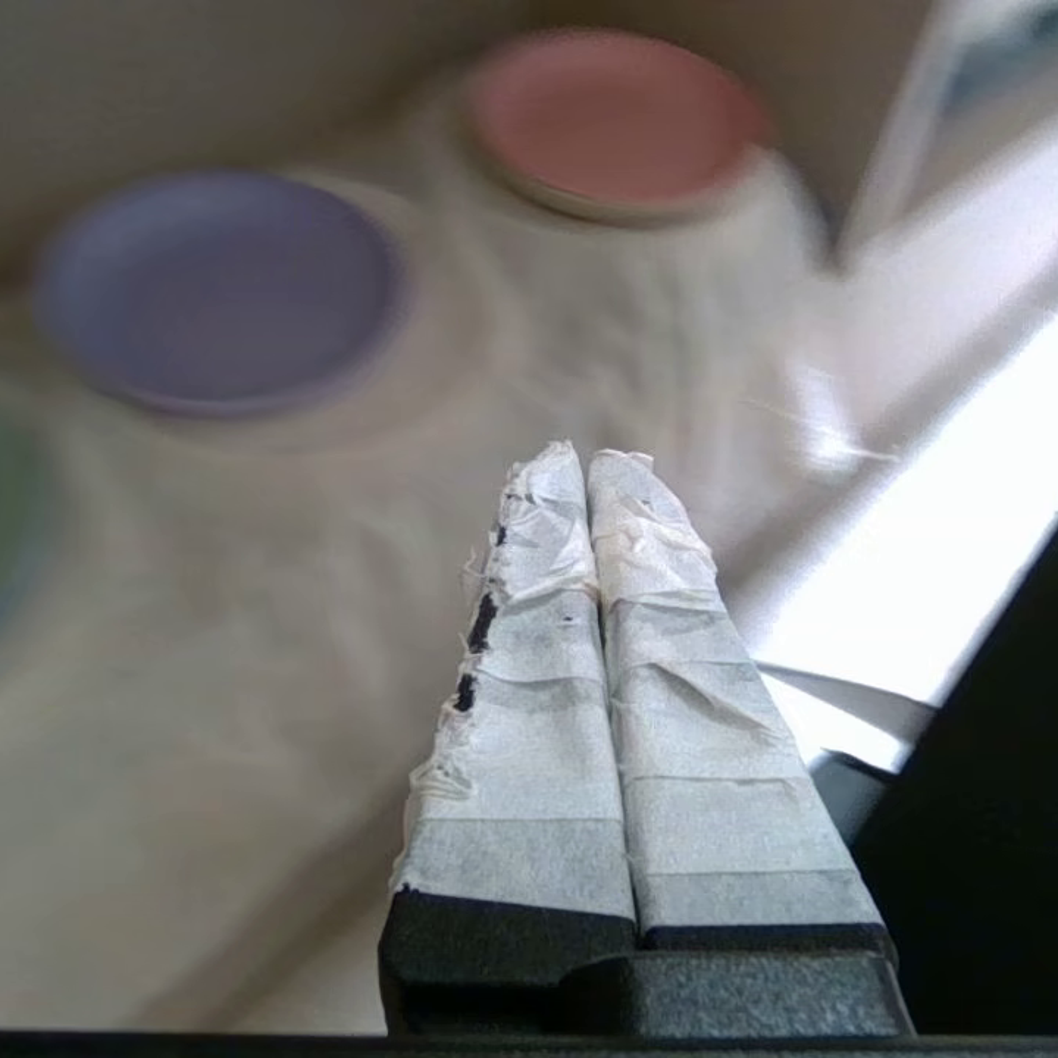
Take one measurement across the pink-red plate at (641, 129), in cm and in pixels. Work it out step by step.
Actual size ≈ 19.7 cm
Edge pixels: (469, 101), (756, 148)
Size in pixels = √((756 - 469)² + (148 - 101)²) = 291 px
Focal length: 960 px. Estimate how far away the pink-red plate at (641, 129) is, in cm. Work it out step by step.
Depth = focal length · actual size / size in pixels = 960 · 19.7 / 291 = 65.0 cm
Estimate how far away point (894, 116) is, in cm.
62.8
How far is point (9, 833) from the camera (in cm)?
36.9
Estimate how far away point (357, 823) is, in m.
0.378
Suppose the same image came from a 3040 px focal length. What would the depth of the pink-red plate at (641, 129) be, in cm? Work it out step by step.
Depth = focal length · actual size / size in pixels = 3040 · 19.7 / 291 = 205.8 cm
